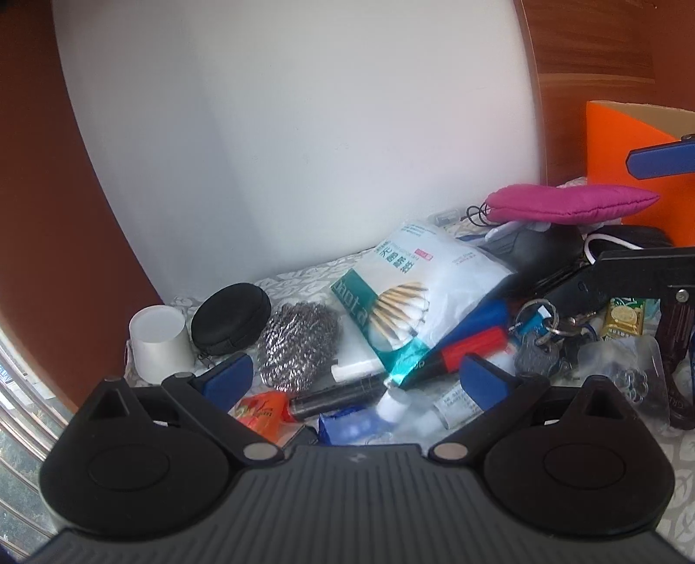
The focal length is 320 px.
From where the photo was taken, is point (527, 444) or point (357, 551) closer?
point (357, 551)

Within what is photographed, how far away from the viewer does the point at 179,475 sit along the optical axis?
5.2 centimetres

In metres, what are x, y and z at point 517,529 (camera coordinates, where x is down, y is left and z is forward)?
(0.041, -0.027, 0.041)

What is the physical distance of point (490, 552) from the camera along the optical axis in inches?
1.45

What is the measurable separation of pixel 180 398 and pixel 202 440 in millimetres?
25

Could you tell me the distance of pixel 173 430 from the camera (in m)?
0.067

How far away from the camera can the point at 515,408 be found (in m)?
0.079

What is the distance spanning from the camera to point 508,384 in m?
0.086

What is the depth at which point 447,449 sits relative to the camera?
67 mm

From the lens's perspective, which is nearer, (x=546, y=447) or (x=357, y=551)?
(x=357, y=551)

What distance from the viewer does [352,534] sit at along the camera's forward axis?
43mm

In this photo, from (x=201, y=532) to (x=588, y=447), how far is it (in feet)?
0.268

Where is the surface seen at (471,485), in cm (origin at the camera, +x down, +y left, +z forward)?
(3.9, -2.2, 5.4)

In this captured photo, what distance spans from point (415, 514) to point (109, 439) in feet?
0.234

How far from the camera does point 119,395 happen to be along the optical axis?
0.253 feet

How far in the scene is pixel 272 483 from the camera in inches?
2.16

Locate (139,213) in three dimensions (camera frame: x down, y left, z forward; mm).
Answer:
(-70, 198, 236)

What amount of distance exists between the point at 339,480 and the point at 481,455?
3.4 cm

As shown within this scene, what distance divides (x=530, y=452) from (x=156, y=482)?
80 mm

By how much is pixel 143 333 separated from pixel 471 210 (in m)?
0.302
